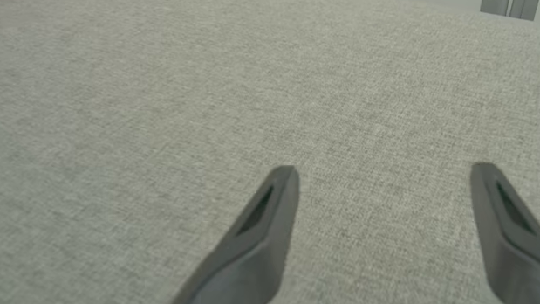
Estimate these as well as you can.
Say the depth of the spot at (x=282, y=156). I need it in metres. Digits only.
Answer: 0.17
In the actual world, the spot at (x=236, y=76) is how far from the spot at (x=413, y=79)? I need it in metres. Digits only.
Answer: 0.09
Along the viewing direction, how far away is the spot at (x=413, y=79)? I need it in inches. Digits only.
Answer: 8
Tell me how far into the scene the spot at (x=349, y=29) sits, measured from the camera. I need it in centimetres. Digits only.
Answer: 26
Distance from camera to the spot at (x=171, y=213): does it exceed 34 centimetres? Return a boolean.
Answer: False
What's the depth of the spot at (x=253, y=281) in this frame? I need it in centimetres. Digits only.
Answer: 8
